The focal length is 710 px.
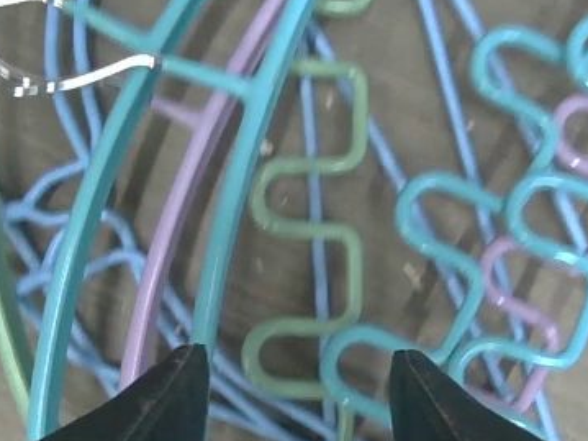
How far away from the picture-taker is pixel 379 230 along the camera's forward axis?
223 millimetres

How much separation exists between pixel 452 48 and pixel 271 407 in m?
0.126

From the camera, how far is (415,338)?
221 millimetres

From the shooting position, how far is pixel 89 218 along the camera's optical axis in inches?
7.30

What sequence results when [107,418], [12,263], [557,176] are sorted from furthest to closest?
[12,263]
[557,176]
[107,418]

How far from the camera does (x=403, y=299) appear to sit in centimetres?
22.2

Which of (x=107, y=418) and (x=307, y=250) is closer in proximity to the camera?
(x=107, y=418)

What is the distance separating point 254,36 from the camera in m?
0.197

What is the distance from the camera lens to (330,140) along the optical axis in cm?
22.6

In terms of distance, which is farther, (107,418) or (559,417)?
(559,417)

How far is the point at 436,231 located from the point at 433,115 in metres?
0.036

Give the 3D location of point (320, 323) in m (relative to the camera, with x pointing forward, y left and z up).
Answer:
(0.215, -0.008, -0.032)

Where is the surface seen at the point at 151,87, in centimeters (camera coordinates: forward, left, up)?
(19.2, 3.8, 3.5)

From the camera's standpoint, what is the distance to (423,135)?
0.224 meters

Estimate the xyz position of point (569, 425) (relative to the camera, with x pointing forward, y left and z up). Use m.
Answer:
(0.219, -0.088, -0.065)

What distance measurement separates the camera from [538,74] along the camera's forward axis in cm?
22.4

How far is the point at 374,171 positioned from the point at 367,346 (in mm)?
55

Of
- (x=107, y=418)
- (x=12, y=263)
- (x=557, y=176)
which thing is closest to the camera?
(x=107, y=418)

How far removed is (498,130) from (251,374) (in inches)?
4.23

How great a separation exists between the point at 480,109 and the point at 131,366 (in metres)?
0.131

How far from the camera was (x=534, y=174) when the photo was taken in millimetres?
203

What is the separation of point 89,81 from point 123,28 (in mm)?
25
